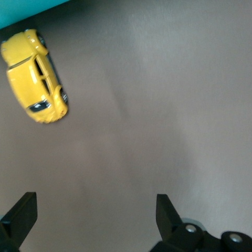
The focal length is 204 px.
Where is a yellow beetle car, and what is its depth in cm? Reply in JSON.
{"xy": [34, 76], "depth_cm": 21.5}
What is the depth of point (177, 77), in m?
0.22
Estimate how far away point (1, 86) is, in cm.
25.9
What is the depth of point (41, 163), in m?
0.27
